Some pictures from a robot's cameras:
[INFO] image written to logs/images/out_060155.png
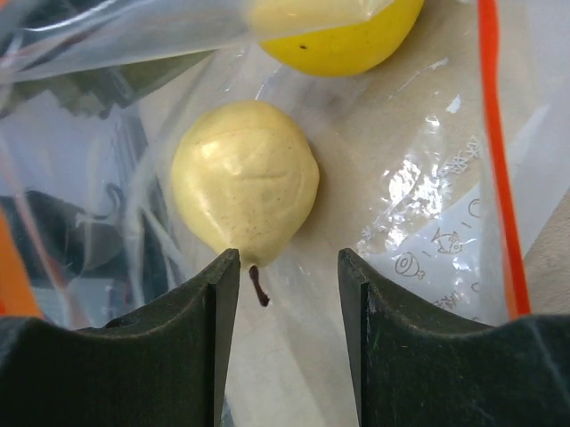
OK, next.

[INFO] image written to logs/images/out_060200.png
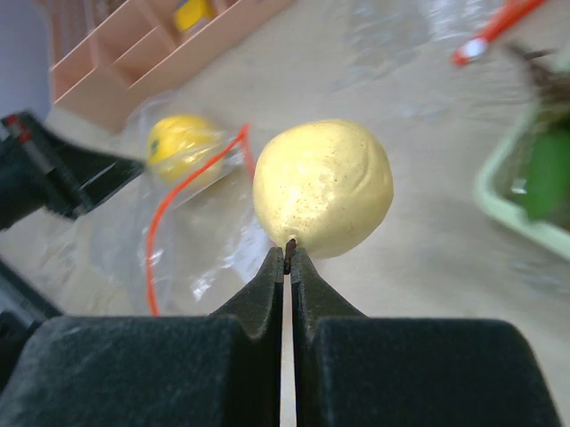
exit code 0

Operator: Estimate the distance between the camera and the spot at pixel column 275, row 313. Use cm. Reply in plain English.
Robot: The distance from the camera to the spot at pixel column 275, row 313 comes out to 8.4 cm.
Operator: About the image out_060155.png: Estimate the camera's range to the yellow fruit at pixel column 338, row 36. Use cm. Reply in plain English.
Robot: As far as I can tell, the yellow fruit at pixel column 338, row 36 is 13.2 cm from the camera.
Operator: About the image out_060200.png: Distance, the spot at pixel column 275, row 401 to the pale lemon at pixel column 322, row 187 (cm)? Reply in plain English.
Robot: As the crow flies, the spot at pixel column 275, row 401 to the pale lemon at pixel column 322, row 187 is 9.5 cm.
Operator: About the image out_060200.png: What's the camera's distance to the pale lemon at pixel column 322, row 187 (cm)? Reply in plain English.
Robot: The range from the camera to the pale lemon at pixel column 322, row 187 is 14.9 cm.
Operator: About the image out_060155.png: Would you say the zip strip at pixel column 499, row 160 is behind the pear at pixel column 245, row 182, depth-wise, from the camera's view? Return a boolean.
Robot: false
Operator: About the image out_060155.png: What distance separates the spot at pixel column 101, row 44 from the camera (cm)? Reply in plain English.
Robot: The distance between the lens and the spot at pixel column 101, row 44 is 15.6 cm.
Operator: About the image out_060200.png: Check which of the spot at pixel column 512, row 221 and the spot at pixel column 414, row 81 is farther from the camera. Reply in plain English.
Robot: Of the spot at pixel column 512, row 221 and the spot at pixel column 414, row 81, the more remote from the camera is the spot at pixel column 414, row 81.
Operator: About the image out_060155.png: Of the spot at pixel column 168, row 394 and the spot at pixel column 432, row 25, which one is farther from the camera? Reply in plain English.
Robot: Between the spot at pixel column 168, row 394 and the spot at pixel column 432, row 25, the one that lies farther from the camera is the spot at pixel column 432, row 25.
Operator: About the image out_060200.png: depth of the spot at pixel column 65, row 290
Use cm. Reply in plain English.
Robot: The spot at pixel column 65, row 290 has a depth from the camera of 48.0 cm.
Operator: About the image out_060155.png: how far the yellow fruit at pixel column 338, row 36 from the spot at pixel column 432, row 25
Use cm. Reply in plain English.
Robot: The yellow fruit at pixel column 338, row 36 and the spot at pixel column 432, row 25 are 5.3 cm apart.
